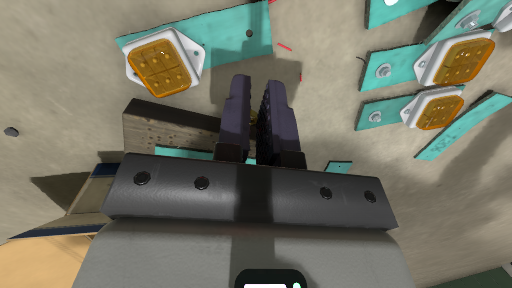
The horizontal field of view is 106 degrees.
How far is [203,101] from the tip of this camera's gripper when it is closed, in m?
0.133

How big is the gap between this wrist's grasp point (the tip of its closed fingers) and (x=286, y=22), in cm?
11.9

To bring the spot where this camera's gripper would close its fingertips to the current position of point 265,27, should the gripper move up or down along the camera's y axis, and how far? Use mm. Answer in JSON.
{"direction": "up", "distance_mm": 85}

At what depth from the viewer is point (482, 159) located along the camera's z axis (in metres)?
0.417

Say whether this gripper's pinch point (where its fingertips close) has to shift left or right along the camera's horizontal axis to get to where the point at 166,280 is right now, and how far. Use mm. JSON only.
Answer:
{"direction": "left", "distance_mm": 20}

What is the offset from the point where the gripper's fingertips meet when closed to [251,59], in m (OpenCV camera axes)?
(-0.003, -0.065, 0.087)

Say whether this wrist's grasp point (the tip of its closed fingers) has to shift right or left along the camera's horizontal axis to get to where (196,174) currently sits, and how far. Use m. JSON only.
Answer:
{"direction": "left", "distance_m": 0.018}

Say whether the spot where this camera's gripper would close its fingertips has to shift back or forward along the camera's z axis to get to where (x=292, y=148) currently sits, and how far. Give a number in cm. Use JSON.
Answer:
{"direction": "back", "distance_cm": 4.2}

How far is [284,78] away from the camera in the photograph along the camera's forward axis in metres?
0.235

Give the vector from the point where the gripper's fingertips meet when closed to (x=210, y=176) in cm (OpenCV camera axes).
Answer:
(-1.4, 3.9, -6.4)

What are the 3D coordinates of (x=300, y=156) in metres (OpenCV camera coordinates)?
(0.019, 0.005, 0.083)

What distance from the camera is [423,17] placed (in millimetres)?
208

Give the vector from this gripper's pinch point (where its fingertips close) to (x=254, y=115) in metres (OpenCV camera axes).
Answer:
(0.000, 0.009, 0.006)

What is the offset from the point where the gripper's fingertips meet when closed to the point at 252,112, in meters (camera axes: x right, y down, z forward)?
(-0.001, 0.006, 0.006)

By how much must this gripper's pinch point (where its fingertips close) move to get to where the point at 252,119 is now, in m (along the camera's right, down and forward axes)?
(-0.001, 0.011, 0.012)

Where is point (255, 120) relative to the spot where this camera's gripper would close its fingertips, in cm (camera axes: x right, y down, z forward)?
(0.1, 1.2, 0.9)

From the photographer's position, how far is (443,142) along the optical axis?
13.83 inches
